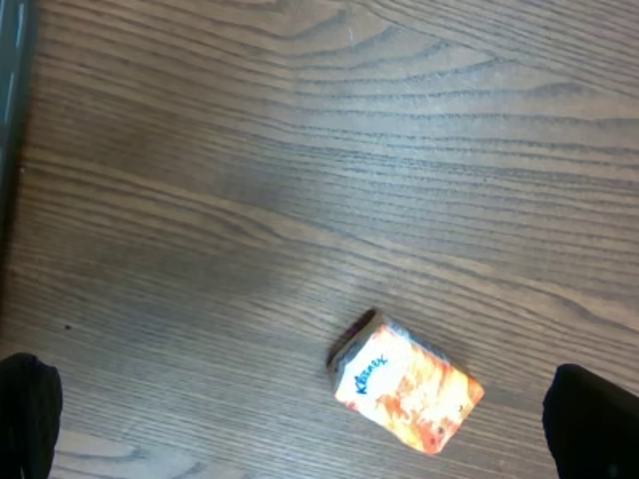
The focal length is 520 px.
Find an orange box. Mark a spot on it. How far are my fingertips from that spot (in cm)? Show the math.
Where the fingertips would meet: pixel (292, 387), depth ≈ 9.5 cm
Orange box: pixel (399, 383), depth ≈ 29.4 cm
Ahead = object depth − fingertip depth = 29.4 − 9.5 = 19.9 cm
Right of the fingertips ≈ 5.8 cm
Down from the fingertips ≈ 6.8 cm
Distance = √(ahead² + right² + down²) = √(19.9² + 5.8² + 6.8²) = 21.8 cm
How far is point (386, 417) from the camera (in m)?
0.295
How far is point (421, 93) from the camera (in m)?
0.302
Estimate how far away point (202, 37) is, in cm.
29.2
